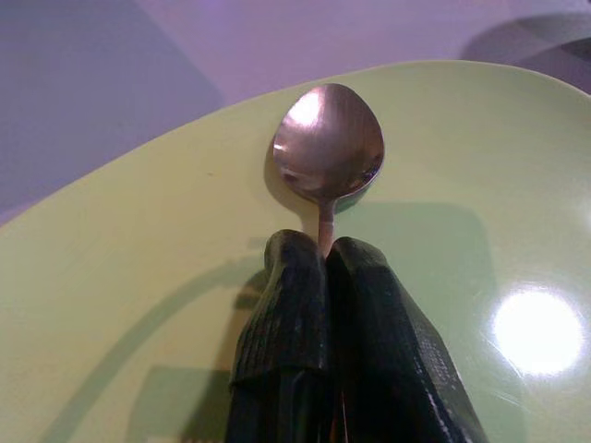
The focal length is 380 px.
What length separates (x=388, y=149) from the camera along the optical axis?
0.415ft

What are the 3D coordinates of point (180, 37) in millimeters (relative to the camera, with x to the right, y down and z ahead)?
(-78, -121, 241)

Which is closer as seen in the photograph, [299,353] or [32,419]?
[299,353]

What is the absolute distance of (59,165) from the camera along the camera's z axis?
0.16m

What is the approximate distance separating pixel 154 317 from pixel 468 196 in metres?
0.10

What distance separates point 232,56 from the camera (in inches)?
8.62

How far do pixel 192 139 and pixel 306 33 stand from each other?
0.14m

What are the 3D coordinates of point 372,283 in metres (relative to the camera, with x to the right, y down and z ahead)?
(0.014, 0.012, 0.072)

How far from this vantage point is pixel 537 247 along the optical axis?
0.362 ft

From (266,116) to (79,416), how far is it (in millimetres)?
108

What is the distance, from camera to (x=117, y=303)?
0.335 feet

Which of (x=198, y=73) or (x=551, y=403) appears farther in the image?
(x=198, y=73)

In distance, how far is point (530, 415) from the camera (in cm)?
8.6

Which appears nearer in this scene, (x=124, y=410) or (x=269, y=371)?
(x=269, y=371)

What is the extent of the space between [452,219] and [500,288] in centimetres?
2.4

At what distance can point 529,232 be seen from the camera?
0.367ft

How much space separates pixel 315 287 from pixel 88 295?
69mm

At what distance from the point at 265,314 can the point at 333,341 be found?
13 millimetres

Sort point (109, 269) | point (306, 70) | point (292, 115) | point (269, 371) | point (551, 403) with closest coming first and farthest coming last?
point (269, 371), point (551, 403), point (109, 269), point (292, 115), point (306, 70)

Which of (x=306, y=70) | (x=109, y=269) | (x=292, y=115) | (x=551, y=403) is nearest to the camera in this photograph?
(x=551, y=403)

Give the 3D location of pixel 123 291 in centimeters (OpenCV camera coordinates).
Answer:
(-5.0, 1.9, 10.4)

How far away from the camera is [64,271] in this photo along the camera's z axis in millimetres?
108

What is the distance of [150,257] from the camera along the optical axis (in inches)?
4.28
